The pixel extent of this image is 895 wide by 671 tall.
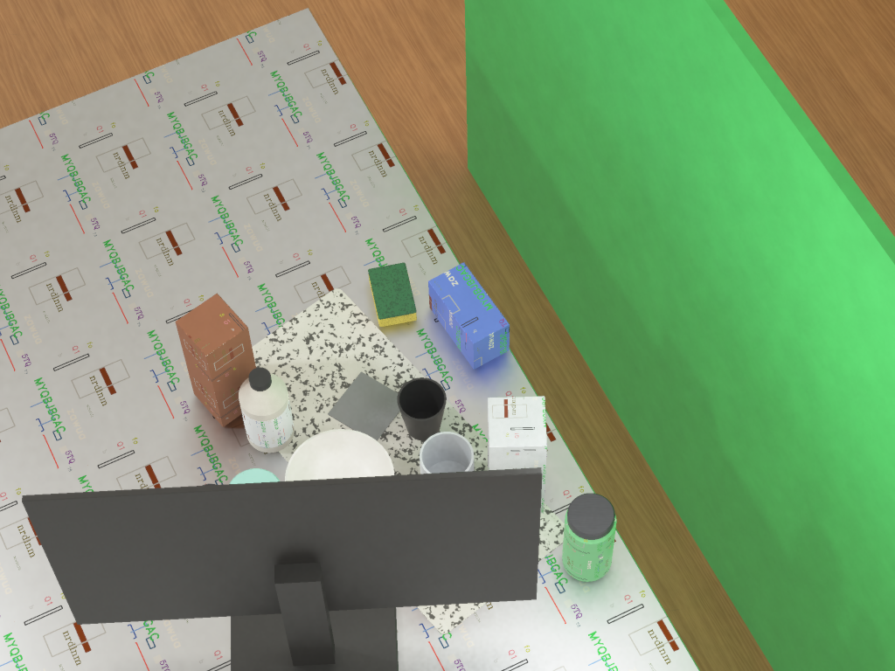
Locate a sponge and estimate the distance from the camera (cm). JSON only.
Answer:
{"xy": [392, 294], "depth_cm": 298.3}

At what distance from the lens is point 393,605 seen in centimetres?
263.1

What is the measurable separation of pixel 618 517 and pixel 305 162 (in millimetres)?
862

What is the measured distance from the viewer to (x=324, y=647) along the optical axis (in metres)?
2.67

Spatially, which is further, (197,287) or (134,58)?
(134,58)

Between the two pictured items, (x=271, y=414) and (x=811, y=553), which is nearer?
(x=271, y=414)

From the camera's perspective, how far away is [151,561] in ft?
8.12

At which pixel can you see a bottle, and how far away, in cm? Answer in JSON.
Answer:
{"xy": [266, 411], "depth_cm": 279.0}

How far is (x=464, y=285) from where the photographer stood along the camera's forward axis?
115.51 inches

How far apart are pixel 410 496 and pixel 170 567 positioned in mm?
334

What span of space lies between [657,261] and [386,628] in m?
0.73

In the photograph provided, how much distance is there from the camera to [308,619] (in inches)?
101.88

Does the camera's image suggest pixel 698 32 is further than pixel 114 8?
No

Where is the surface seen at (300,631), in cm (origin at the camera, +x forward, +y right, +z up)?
(261.8, -18.6, -37.3)

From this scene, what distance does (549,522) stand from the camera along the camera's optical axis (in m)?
2.83

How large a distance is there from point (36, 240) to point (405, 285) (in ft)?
1.83

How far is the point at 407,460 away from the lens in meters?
2.88

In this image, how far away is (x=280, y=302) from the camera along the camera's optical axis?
3012mm

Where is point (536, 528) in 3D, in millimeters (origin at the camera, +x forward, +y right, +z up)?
(2450, 105, -228)
